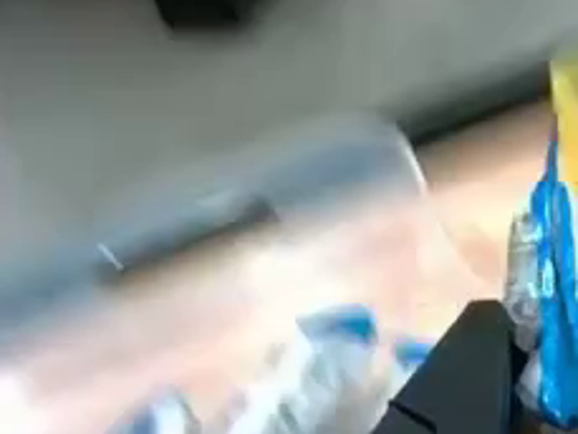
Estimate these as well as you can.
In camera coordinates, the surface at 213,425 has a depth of 28.4 centimeters.
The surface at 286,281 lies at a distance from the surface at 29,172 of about 178.9 centimeters.
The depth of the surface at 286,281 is 32.9 centimeters.
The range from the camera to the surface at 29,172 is 201.9 centimeters.
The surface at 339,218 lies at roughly 35.2 centimeters from the camera.
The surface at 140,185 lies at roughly 190.3 centimeters from the camera.
